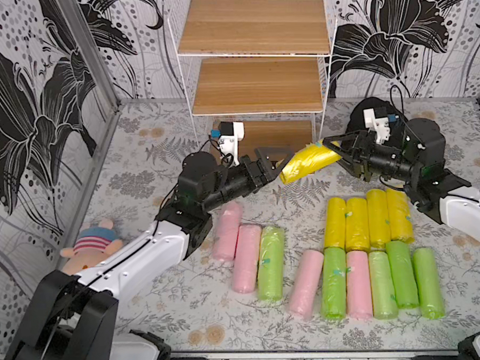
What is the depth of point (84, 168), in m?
1.12
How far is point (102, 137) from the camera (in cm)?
121.3
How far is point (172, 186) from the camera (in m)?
1.04
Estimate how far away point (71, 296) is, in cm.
46.6
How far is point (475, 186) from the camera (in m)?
1.03
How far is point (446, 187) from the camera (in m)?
0.65
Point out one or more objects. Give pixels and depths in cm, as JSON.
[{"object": "white wire wooden shelf", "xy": [252, 45], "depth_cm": 75.8}]
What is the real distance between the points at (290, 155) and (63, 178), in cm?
63.8
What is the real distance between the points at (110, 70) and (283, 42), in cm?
66.3
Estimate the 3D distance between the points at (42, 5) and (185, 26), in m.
0.38
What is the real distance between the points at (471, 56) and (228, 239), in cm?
87.3
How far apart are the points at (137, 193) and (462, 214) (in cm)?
78.6
